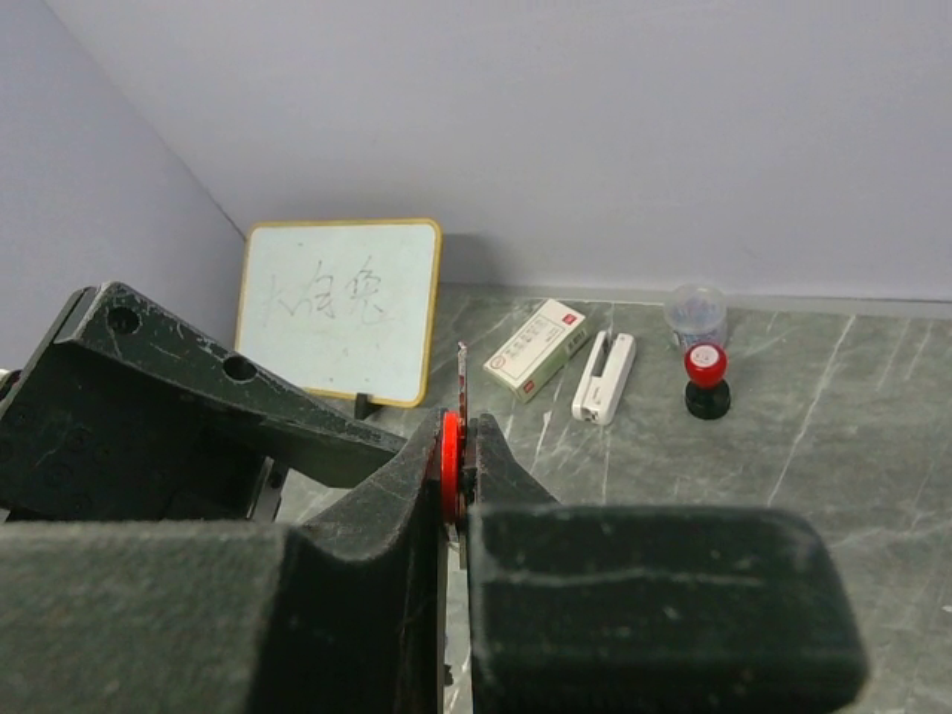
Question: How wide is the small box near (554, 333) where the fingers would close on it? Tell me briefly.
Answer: Looks like 6.0 cm.

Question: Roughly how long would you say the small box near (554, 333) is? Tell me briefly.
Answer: Looks like 11.4 cm.

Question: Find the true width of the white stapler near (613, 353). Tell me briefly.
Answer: roughly 4.1 cm

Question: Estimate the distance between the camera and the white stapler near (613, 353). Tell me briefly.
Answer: Approximately 60.1 cm.

